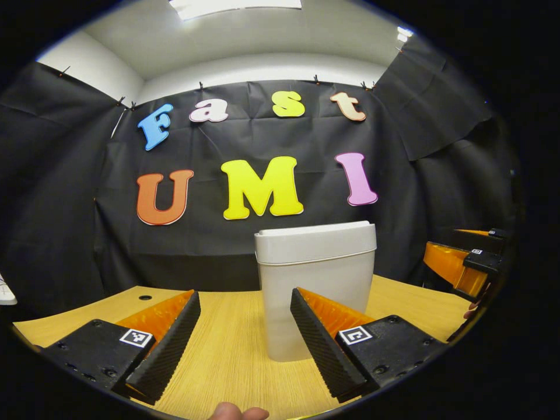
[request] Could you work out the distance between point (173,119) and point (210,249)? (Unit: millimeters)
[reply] 821mm
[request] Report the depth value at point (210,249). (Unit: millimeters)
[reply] 679mm
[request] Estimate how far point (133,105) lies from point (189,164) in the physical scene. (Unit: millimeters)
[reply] 815mm
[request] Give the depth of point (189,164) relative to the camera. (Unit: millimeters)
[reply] 762mm
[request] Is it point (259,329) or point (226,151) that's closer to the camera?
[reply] point (259,329)
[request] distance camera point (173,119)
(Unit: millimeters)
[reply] 789mm
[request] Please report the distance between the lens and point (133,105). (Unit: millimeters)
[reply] 780mm
